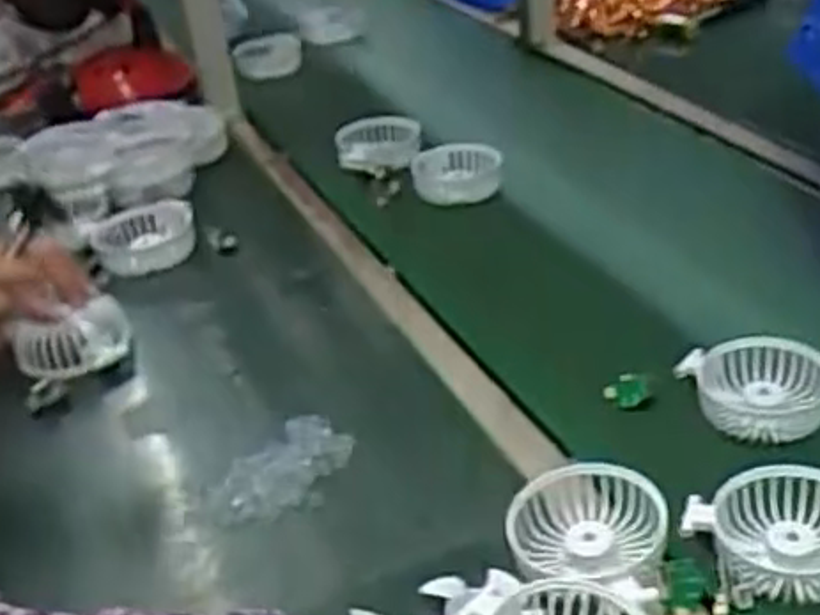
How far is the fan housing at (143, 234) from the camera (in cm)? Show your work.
Endpoints: (90, 247), (194, 218)
True span: about 10.2 cm
Span in pixels = sqrt((194 - 90)^2 + (247 - 218)^2) = 108 px
Focal length: about 1100 px
Depth = focal length * true span / span in pixels = 1100 * 10.2 / 108 = 103.9 cm
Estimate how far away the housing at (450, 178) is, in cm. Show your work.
Endpoints: (410, 174), (502, 174)
True span: about 9.6 cm
Span in pixels = 502 - 410 = 92 px
Depth = focal length * true span / span in pixels = 1100 * 9.6 / 92 = 114.8 cm
